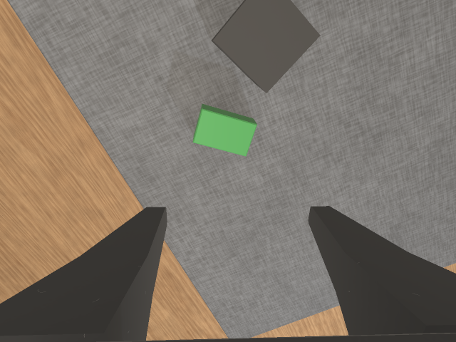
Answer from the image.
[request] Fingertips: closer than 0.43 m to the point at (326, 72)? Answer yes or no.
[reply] yes
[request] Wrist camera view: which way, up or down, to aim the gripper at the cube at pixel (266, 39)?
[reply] up
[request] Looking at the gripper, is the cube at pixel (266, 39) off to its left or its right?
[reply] right
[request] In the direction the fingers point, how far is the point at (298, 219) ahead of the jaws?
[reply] 0.200 m
